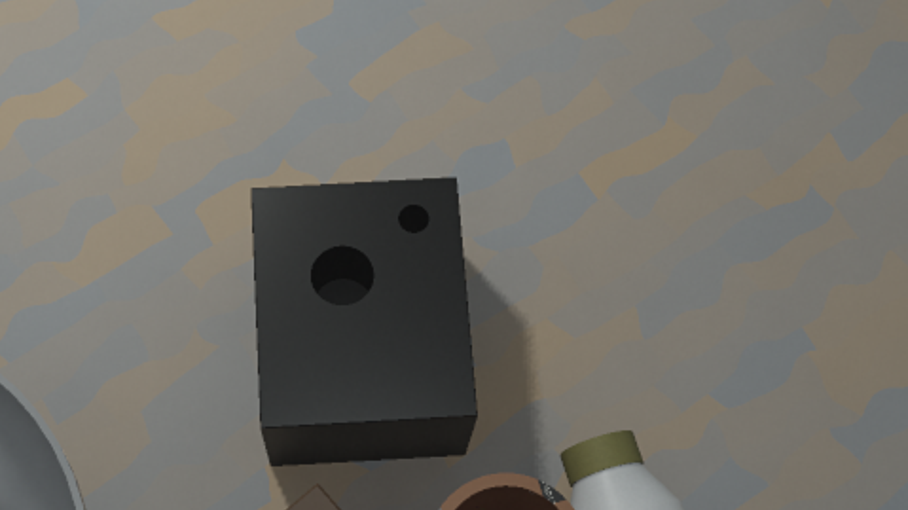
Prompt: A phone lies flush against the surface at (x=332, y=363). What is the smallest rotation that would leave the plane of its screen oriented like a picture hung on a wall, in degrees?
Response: About 90°.

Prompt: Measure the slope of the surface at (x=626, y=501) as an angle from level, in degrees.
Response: About 26°.

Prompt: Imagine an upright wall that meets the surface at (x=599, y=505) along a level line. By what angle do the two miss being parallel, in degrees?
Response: About 50°.

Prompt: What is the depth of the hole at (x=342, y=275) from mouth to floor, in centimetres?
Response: About 3.6 centimeters.

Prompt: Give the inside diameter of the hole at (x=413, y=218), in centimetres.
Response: About 1.2 centimeters.

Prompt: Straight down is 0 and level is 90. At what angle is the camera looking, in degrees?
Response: About 22°.

